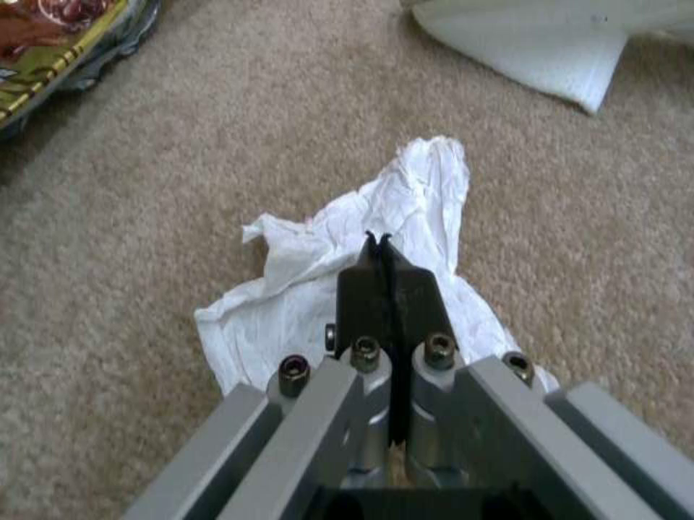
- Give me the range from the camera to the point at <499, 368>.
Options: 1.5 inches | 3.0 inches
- 3.0 inches
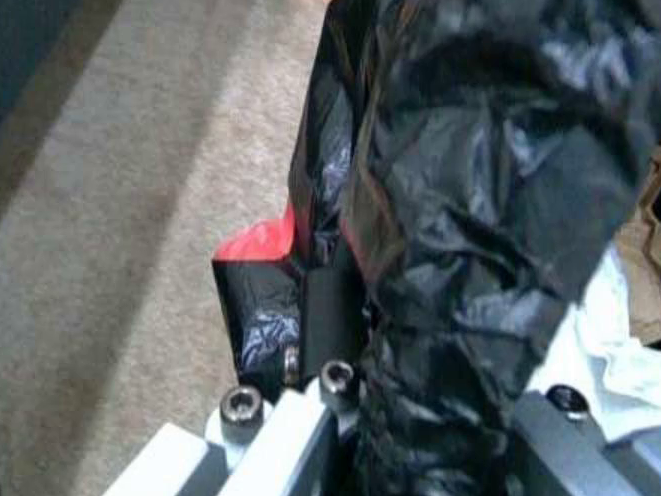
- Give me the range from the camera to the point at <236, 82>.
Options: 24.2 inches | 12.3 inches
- 24.2 inches
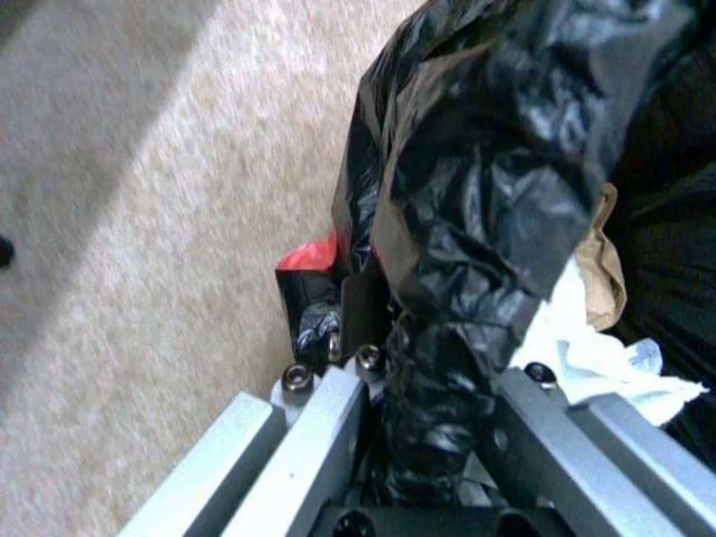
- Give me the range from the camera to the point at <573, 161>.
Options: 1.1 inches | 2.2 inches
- 2.2 inches
